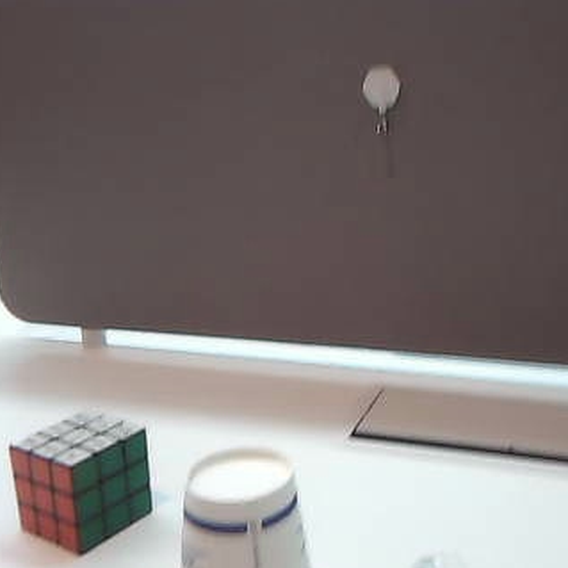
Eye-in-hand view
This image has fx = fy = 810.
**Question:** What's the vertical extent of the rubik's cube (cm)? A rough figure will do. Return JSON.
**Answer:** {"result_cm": 6}

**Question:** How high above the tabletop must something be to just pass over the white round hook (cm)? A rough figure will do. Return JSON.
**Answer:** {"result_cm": 27}

